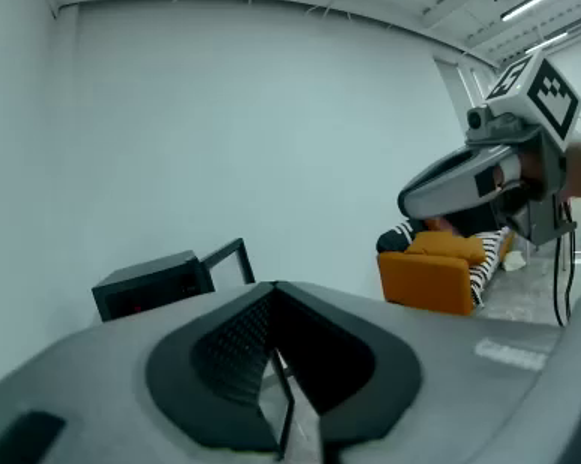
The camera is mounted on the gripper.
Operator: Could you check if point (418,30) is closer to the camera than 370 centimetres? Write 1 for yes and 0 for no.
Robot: 1
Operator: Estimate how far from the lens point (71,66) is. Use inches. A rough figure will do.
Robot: The z-distance from the camera to point (71,66) is 25 inches.
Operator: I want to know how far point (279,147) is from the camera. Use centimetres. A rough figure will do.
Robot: From where the picture was taken, point (279,147) is about 122 centimetres away.
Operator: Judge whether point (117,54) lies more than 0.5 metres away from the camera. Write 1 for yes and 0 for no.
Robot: 1
